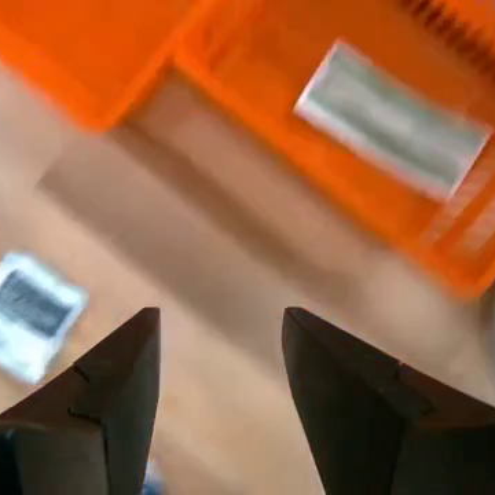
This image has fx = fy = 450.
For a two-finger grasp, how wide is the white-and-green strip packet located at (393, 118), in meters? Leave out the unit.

0.039

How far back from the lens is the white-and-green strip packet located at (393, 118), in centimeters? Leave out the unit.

21.2

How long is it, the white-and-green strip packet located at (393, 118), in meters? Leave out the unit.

0.085

